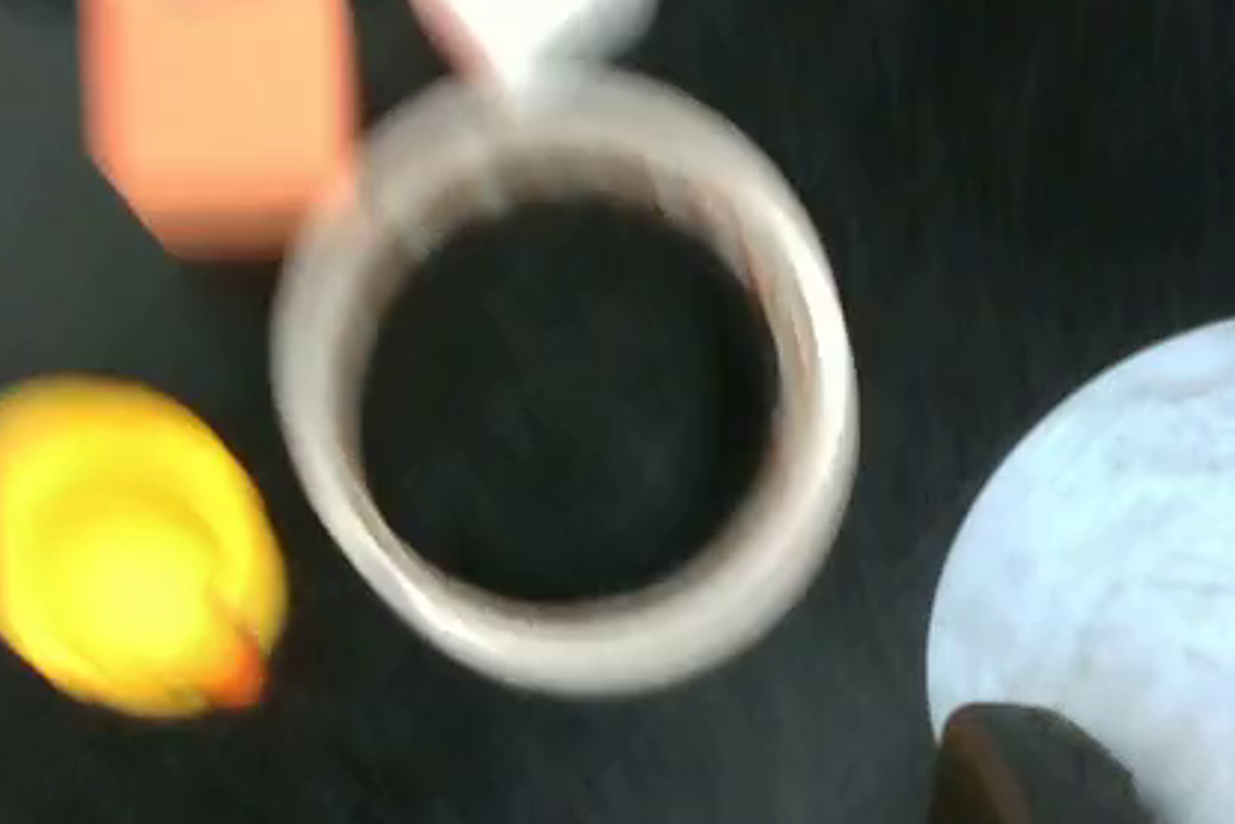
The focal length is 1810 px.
> Quick one: depth of the orange block?
300 millimetres
> Quick one: depth of the tape roll?
320 millimetres
> Quick one: depth of the yellow duck?
297 millimetres
> How wide does the hand have to open to take the tape roll?
97 millimetres
